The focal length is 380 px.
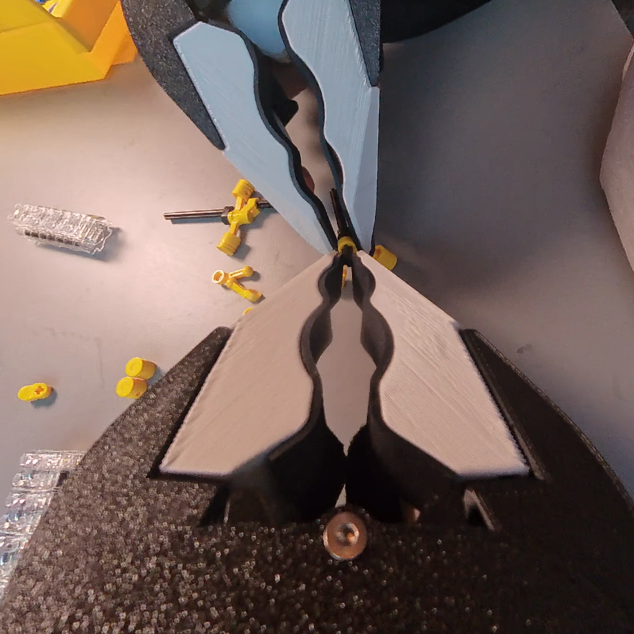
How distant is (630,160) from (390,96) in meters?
0.134

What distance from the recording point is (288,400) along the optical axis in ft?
0.258

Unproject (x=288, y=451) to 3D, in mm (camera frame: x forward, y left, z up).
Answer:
(70, 4, -24)

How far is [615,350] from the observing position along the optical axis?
0.440 ft

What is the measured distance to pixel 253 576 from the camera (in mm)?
51

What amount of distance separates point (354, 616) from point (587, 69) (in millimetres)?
250

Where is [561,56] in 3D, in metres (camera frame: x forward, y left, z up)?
(0.183, -0.134, 0.141)

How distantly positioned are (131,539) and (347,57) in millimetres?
149

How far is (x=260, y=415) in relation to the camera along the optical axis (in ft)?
0.250

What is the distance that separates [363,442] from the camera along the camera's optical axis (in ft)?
0.512

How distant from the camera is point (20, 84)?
34.9cm

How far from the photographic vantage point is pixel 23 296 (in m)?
0.263

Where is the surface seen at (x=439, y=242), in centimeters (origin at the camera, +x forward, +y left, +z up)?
(17.4, -6.1, 3.6)

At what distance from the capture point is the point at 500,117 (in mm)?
185

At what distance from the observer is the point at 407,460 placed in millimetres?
69
